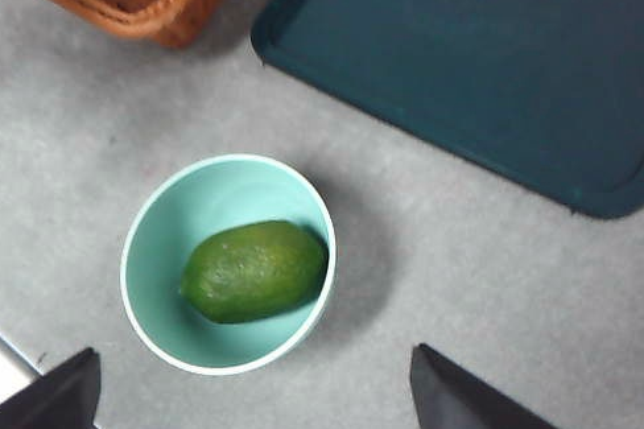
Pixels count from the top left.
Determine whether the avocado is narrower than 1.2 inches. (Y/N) N
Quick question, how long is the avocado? ~3.3 inches
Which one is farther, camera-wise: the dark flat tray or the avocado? The dark flat tray
